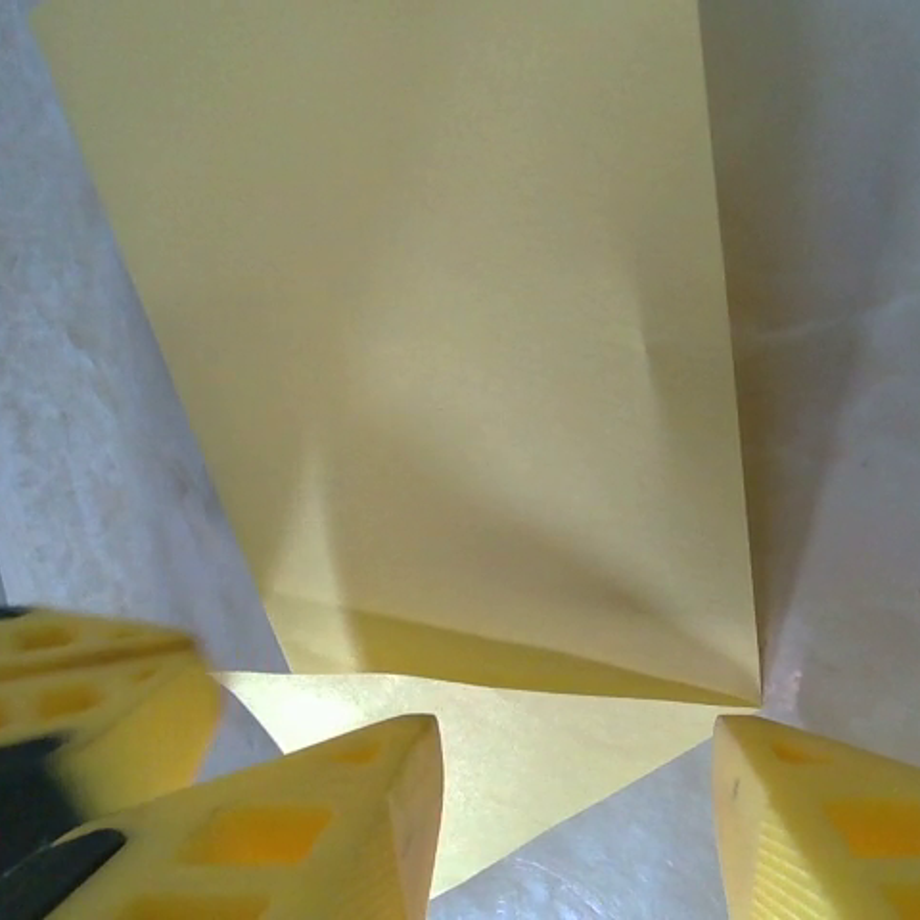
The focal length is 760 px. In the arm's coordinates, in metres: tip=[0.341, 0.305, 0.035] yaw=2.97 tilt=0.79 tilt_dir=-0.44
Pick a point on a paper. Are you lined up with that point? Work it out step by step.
Paper: at (416, 229)
Where the gripper would land, going straight down: (688, 682)
Error right in the image ≈ -0.058 m
Error up in the image ≈ 0.065 m
Image right, in the arm's axes = (cos(yaw), sin(yaw)) = (cos(2.97), sin(2.97)) = (-0.985, 0.171)
Image up, in the arm's axes = (-sin(yaw), cos(yaw)) = (-0.171, -0.985)
Move = error right × image right + error up × image up = -0.058 × (-0.985, 0.171) + 0.065 × (-0.171, -0.985) = (0.046, -0.074) m
Goal = tip + move = (0.341, 0.305) + (0.046, -0.074) = (0.387, 0.231) m
Distance to move = √(0.046² + (-0.074)²) = 0.087 m
Lined up (within 0.02 m)? 0.087 ≥ 0.02, so no
